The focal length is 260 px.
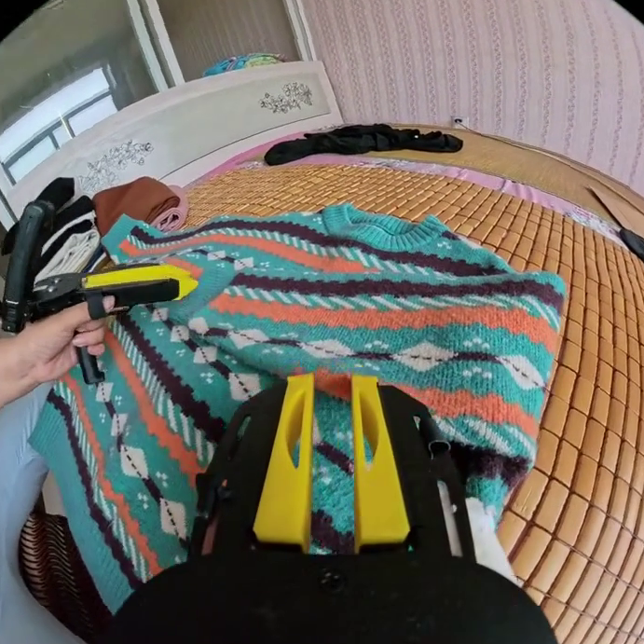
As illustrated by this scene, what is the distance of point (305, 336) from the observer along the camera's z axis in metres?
0.238

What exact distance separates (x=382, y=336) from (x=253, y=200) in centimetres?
56.4

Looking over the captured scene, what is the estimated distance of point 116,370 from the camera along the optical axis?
28.5 centimetres

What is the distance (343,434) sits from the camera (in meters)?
0.170

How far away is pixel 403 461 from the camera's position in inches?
2.68

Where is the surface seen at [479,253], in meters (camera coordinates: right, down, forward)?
(0.185, -0.090, 0.278)

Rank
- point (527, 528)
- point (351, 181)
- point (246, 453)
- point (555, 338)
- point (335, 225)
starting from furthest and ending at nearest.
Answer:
point (351, 181) → point (335, 225) → point (555, 338) → point (527, 528) → point (246, 453)

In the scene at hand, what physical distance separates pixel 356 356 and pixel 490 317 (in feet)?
0.367

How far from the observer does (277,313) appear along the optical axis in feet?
0.905

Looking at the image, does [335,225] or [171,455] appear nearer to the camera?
[171,455]

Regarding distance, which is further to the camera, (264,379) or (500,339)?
(264,379)

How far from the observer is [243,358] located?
0.235m

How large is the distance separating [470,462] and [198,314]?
0.994ft

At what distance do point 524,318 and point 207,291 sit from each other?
36.4cm

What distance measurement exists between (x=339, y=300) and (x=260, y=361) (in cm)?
10.3

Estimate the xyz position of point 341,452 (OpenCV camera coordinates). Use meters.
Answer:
(0.013, 0.088, 0.162)

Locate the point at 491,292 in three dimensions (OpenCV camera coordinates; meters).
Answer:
(0.147, -0.032, 0.202)

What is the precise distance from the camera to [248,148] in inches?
48.75

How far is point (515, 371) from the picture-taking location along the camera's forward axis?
0.148 m

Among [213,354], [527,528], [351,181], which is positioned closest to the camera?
[527,528]

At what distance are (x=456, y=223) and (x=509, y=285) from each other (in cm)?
22.2

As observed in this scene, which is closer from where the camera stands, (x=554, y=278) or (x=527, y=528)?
(x=527, y=528)

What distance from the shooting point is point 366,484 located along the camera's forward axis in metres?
0.062
